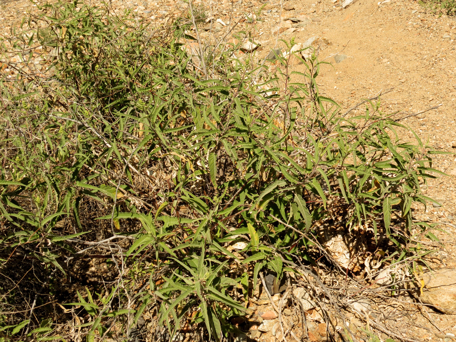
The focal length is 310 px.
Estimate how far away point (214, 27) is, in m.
5.24
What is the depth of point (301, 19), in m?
5.49
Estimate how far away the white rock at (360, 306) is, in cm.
210.2
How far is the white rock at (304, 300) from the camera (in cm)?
217.6
